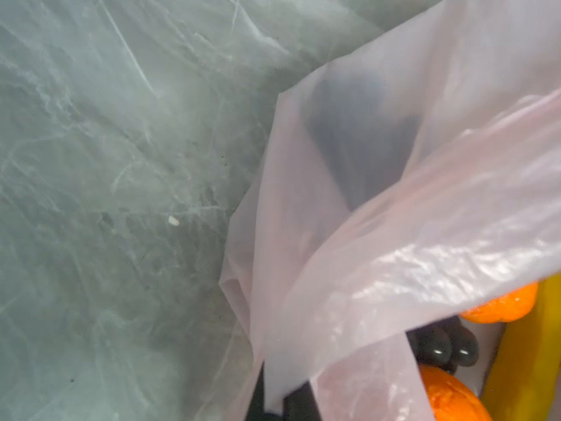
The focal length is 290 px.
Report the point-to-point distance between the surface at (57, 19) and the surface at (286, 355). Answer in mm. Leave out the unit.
190

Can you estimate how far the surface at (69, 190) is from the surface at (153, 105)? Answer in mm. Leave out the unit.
57

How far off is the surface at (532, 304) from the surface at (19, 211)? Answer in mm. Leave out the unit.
275

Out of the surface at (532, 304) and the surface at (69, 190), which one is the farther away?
surface at (532, 304)

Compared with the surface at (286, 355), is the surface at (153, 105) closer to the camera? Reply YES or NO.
NO

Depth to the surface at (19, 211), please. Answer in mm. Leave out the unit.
133

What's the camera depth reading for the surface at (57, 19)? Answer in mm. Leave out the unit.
149

